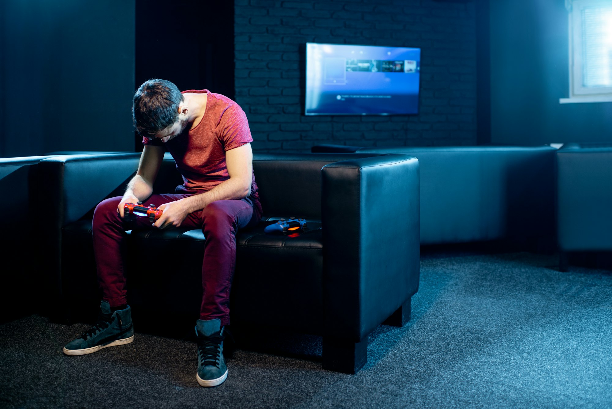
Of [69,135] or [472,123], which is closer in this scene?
[69,135]

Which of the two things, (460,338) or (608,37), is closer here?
(460,338)

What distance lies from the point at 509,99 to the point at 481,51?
0.72 m

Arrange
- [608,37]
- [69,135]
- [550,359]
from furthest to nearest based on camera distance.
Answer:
[608,37]
[69,135]
[550,359]

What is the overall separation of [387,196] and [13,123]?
2816 millimetres

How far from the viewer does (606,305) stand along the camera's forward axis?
2.23 metres

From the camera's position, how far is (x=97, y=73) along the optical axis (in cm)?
373

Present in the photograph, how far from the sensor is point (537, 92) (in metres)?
4.81

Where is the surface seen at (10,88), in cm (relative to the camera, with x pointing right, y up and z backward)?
(-195, 77, -334)

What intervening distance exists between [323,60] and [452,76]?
4.91 feet

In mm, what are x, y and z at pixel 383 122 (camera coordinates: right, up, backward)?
(832, 880, -5453)

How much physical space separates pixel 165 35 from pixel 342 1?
195cm

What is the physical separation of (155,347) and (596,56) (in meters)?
4.49

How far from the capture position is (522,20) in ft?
16.0

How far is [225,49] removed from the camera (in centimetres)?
518

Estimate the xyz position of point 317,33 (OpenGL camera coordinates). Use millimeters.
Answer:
(113, 1738, -5145)

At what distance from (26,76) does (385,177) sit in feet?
9.47

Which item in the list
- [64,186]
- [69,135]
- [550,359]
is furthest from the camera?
[69,135]

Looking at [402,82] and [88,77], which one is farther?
[402,82]

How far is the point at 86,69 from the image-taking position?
3.70 m

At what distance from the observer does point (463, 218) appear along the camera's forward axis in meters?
3.11

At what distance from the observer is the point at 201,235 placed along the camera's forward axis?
1.73m

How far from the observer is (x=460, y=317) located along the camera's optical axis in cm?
208
